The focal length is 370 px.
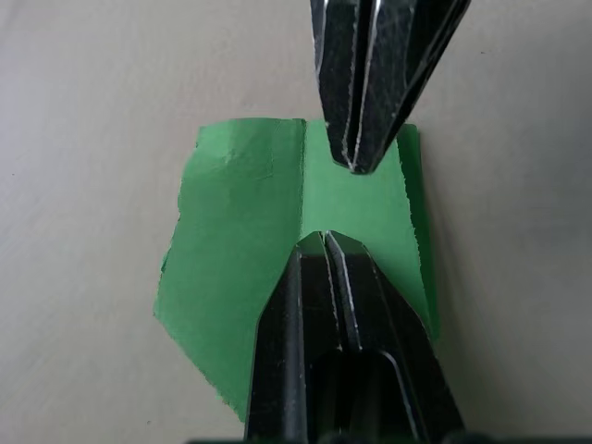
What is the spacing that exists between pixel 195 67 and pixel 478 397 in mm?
168

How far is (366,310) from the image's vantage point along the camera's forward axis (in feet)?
0.207

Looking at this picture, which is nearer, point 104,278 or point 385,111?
point 385,111

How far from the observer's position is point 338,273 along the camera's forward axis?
7.3 cm

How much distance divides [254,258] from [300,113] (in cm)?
7.1

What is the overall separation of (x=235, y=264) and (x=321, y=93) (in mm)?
52

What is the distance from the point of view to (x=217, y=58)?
0.170 m

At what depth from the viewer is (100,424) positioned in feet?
0.332

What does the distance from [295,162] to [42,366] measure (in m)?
0.102

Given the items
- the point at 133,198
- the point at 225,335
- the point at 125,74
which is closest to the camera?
the point at 225,335

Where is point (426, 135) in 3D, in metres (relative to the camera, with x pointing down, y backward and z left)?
(-0.032, -0.134, -0.048)

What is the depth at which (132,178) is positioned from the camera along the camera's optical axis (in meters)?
0.143

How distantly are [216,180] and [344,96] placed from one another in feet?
0.190

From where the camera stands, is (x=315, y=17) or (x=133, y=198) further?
(x=133, y=198)

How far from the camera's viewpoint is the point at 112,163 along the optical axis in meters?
0.148

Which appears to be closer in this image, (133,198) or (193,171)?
(193,171)

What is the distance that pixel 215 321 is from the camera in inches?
3.67

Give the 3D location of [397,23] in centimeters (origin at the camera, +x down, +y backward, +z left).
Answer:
(-3.4, -6.3, -1.8)

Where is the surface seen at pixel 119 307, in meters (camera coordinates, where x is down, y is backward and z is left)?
(0.028, -0.117, 0.057)

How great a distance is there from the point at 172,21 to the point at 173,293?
0.509 ft

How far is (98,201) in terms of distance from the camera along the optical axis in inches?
5.49

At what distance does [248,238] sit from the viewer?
0.106m

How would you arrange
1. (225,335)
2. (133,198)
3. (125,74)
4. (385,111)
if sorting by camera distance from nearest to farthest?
(385,111)
(225,335)
(133,198)
(125,74)
